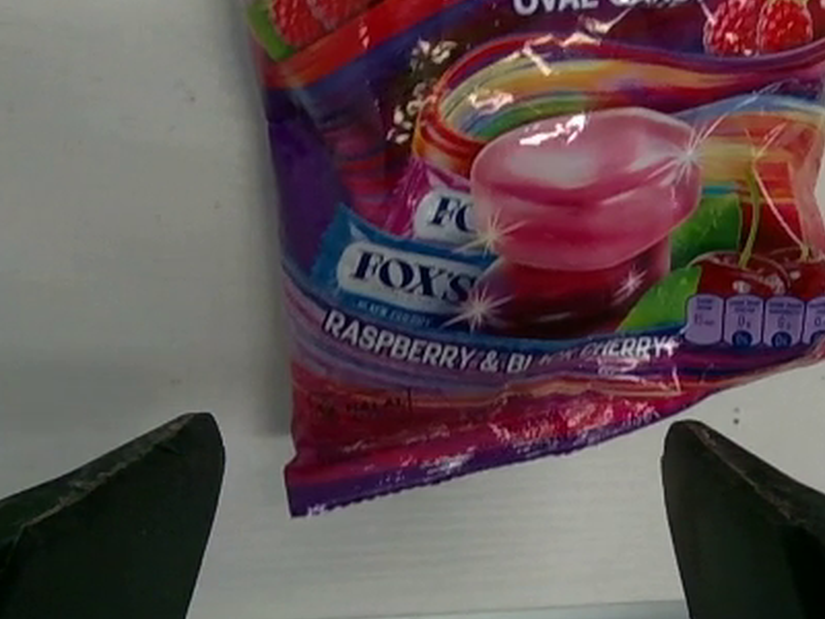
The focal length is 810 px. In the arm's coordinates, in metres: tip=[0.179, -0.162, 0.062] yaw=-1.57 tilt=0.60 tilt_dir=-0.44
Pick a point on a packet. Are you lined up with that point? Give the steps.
Packet: at (549, 85)
Going straight down, the gripper lands at: (414, 393)
Offset right in the picture ≈ 0.024 m
Offset up in the picture ≈ 0.061 m
Picture right, in the arm's axes = (cos(yaw), sin(yaw)) = (cos(-1.57), sin(-1.57)) = (0.001, -1.000)
Picture up, in the arm's axes = (-sin(yaw), cos(yaw)) = (1.000, 0.001)
Move = offset right · picture right + offset up · picture up = 0.024 · (0.001, -1.000) + 0.061 · (1.000, 0.001) = (0.061, -0.024) m
Goal = tip + move = (0.179, -0.162) + (0.061, -0.024) = (0.240, -0.186) m
Length of the move = √(0.061² + (-0.024)²) = 0.066 m
Lined up (within 0.02 m)? 0.066 ≥ 0.02, so no
